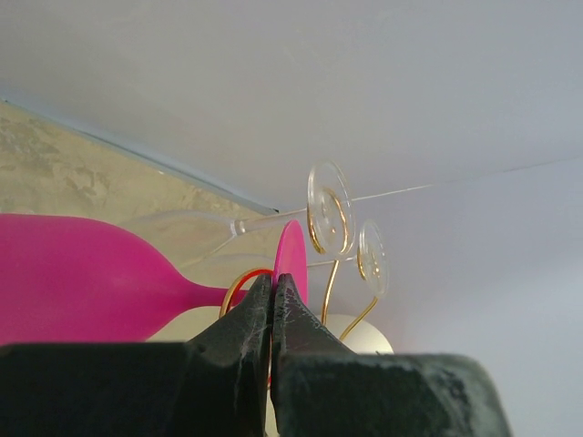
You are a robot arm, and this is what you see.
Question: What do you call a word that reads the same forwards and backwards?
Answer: It is called a palindrome.

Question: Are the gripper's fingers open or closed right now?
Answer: The gripper looks closed, with its fingertips together.

Question: Out of the surface at (362,124) and the spot @ (83,287), which one is the farther away?
Answer: The surface at (362,124)

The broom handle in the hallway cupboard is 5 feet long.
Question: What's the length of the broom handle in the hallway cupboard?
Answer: 5 feet

Question: Find the distance between the spot @ (83,287) and the surface at (35,180). Write numbers in words.
Answer: Thirty-two centimetres

Question: By what amount is the surface at (209,156) deeper than the surface at (457,25)? Write numbers in words.
Answer: Twenty-four centimetres

Question: Measure the surface at (457,25) to the surface at (507,269), straight line. Write numbers in words.
Answer: Fifty-three centimetres

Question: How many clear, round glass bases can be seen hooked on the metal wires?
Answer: There are two clear, round glass bases.

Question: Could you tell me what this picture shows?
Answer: A black gripper is in front of a bright pink stemmed glass and some clear glasses on a gold-coloured wire rack, with plain pale surfaces behind.

